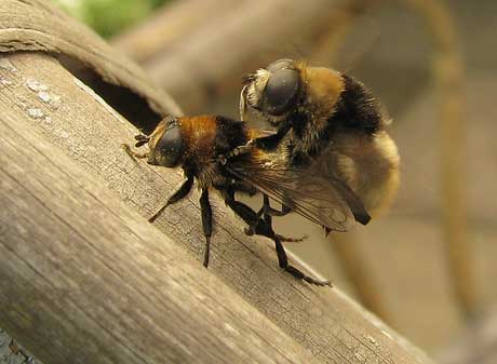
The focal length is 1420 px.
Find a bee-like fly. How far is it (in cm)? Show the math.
Position in the image: (244, 178)
Endpoints: (138, 135), (348, 226)
Span in the image = √((348 - 138)² + (226 - 135)²) = 229 px
Actual span ≈ 1.4 cm
Distance = focal length · actual span / span in the image = 1420 · 1.4 / 229 = 8.7 cm
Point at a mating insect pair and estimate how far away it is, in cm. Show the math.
Position in the image: (289, 159)
Endpoints: (133, 154), (394, 150)
Span in the image = √((394 - 133)² + (154 - 150)²) = 261 px
Actual span ≈ 1.6 cm
Distance = focal length · actual span / span in the image = 1420 · 1.6 / 261 = 8.7 cm
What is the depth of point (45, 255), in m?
0.062
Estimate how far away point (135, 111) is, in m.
0.089
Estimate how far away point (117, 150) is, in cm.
7.3
